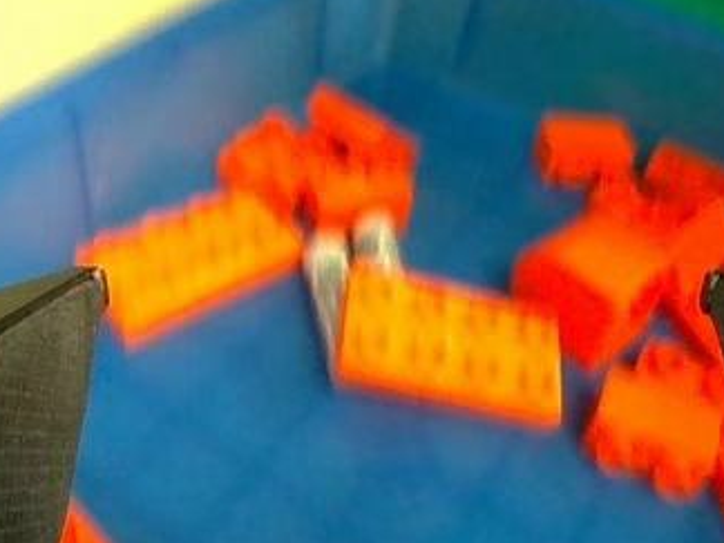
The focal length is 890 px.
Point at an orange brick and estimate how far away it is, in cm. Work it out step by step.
Position in the image: (432, 340)
Opposite edges: (342, 321), (562, 371)
Size in pixels = √((562 − 342)² + (371 − 321)²) = 226 px
Actual size ≈ 5.9 cm
Distance = focal length × actual size / size in pixels = 890 × 5.9 / 226 = 23.2 cm
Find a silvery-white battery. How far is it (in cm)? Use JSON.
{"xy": [329, 260], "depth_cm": 25.3}
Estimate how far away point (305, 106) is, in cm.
32.8
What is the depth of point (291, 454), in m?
0.219
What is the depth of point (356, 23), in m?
0.336
